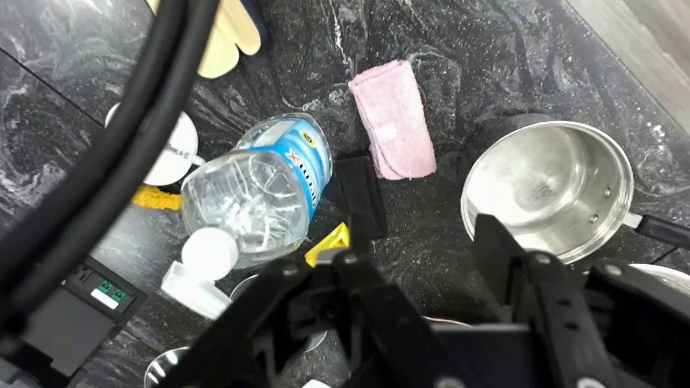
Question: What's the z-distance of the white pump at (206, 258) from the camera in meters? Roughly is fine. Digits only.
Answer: 0.29

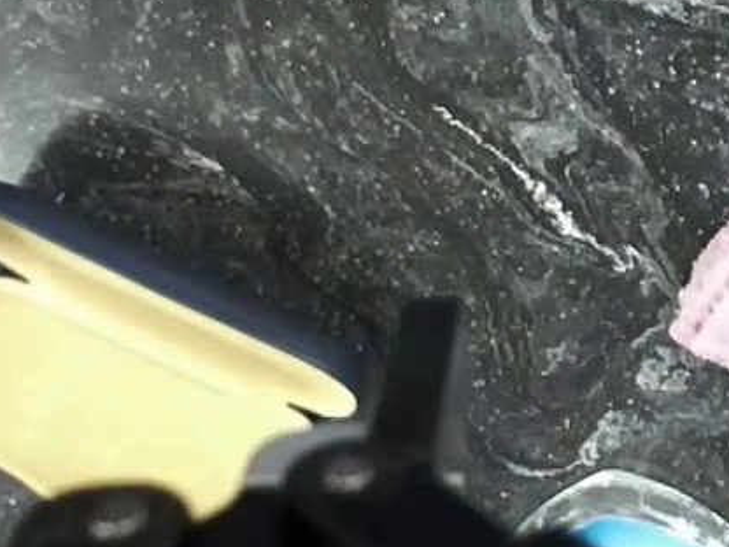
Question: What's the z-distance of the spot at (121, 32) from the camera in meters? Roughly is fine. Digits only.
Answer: 0.46

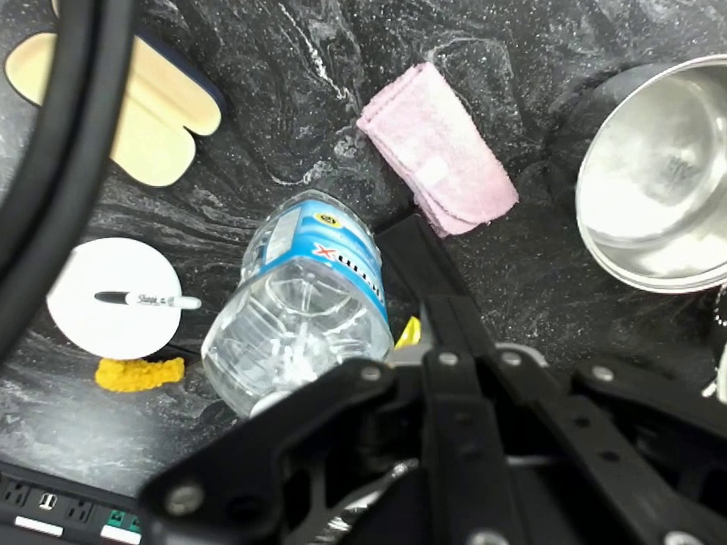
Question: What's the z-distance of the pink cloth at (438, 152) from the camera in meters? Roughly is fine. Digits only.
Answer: 0.48

